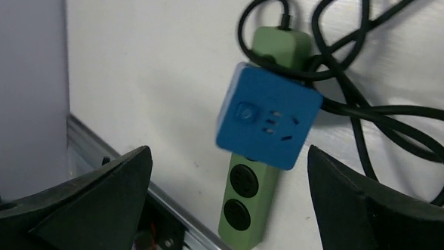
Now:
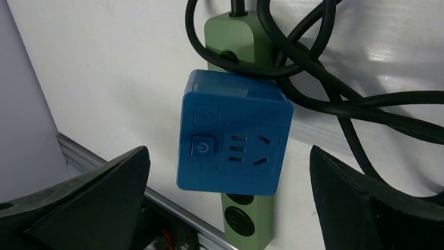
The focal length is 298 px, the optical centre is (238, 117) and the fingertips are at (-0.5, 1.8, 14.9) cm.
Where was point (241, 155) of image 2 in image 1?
[273, 128]
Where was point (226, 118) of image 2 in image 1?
[269, 95]
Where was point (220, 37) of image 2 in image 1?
[266, 42]
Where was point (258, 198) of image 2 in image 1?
[262, 192]
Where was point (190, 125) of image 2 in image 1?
[241, 93]
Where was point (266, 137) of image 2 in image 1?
[296, 118]
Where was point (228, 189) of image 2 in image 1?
[253, 157]
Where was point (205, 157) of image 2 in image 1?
[244, 123]
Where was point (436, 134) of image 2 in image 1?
[430, 143]
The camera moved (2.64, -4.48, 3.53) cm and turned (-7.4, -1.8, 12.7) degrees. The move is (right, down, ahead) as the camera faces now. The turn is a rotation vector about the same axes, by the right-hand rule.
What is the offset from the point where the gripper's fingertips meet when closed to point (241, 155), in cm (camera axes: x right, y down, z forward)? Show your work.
Same point in image 1: (273, 128)
Lens distortion: small
Corrected for the turn = (273, 128) rotated by (7.4, 1.8, -12.7) degrees = (280, 81)
Shift in y = 81 − 155 = -74 px
Pixels from centre = 81 − 117 = -36 px
Depth = (focal length × move down − pixels from centre × move ahead) ÷ shift = (298 × (-4.48) − (-36) × 3.53) ÷ (-74) = (-1335.04 − (-127.08)) ÷ (-74) = -1207.96 ÷ (-74) = 16.3 cm
Right of the camera = (x − centre x) × depth ÷ focal length = (241 − 238) × 16.3 ÷ 298 = 0.2 cm
Down from the camera = (y − centre y) × depth ÷ focal length = (155 − 117) × 16.3 ÷ 298 = 2.1 cm
Offset = (right, down, depth) − fingertips = (0.2, 2.1, 16.3) − (-0.5, 1.8, 14.9) = (0.7, 0.3, 1.4) cm
Between the fingers? maybe
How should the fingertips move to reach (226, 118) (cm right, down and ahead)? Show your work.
Same point in image 1: (269, 95)
Lens distortion: small
Corrected for the turn = (269, 95) rotated by (7.4, 1.8, -12.7) degrees = (269, 48)
Shift in y = 48 − 118 = -70 px
Pixels from centre = 48 − 117 = -69 px
Depth = (focal length × move down − pixels from centre × move ahead) ÷ shift = (298 × (-4.48) − (-69) × 3.53) ÷ (-70) = (-1335.04 − (-243.57)) ÷ (-70) = -1091.47 ÷ (-70) = 15.6 cm
Right of the camera = (x − centre x) × depth ÷ focal length = (226 − 238) × 15.6 ÷ 298 = -0.6 cm
Down from the camera = (y − centre y) × depth ÷ focal length = (118 − 117) × 15.6 ÷ 298 = 0.1 cm
Offset = (right, down, depth) − fingertips = (-0.6, 0.1, 15.6) − (-0.5, 1.8, 14.9) = (-0.1, -1.7, 0.7) cm
Between the fingers? no
